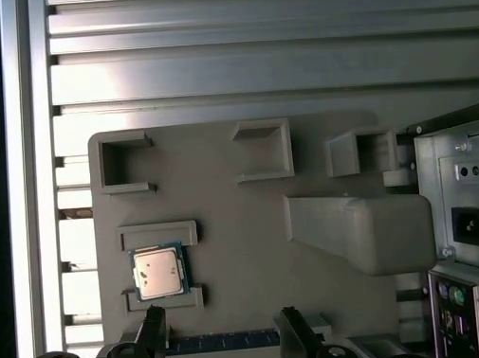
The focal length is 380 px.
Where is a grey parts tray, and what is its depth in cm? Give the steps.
Pixel: (220, 177)
Edges: (234, 121), (250, 328)
Size in pixels = √((250 − 234)² + (328 − 121)²) = 208 px
Actual size ≈ 15.4 cm
Depth = focal length × actual size / size in pixels = 380 × 15.4 / 208 = 28.1 cm
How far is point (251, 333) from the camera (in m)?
0.270
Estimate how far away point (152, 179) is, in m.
0.278
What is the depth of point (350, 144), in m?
0.244
